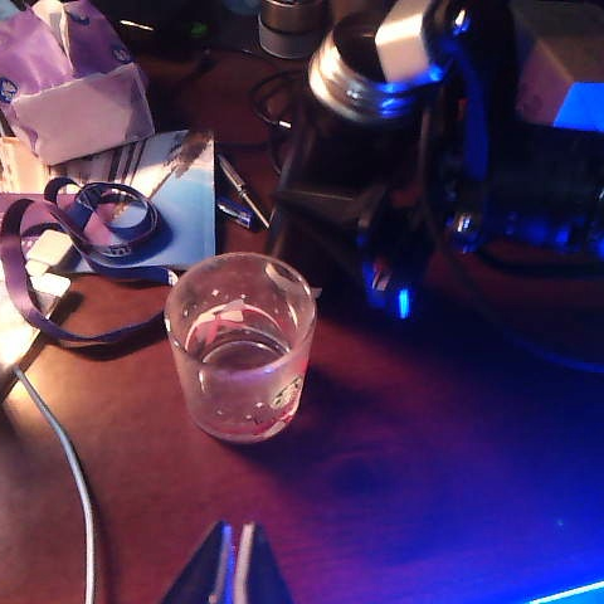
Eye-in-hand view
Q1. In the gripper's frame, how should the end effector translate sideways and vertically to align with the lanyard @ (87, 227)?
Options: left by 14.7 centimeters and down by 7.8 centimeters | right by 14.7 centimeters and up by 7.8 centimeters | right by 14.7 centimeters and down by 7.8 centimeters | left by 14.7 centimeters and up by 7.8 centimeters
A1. left by 14.7 centimeters and down by 7.8 centimeters

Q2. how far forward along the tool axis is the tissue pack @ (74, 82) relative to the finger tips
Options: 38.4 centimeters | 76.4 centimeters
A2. 38.4 centimeters

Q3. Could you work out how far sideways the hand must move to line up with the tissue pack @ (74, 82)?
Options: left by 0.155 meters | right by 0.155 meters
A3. left by 0.155 meters

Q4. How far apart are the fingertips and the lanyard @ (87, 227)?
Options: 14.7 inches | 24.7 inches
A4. 14.7 inches

